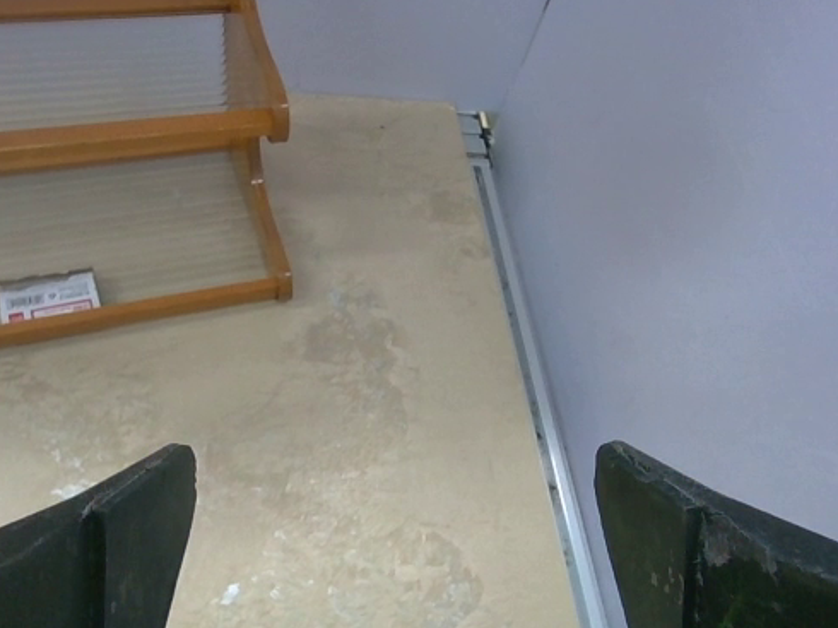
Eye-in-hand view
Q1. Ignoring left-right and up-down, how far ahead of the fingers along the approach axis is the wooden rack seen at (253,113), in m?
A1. roughly 0.336 metres

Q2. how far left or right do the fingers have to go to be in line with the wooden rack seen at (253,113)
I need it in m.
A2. left: 0.095 metres

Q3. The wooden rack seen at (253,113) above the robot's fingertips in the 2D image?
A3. yes

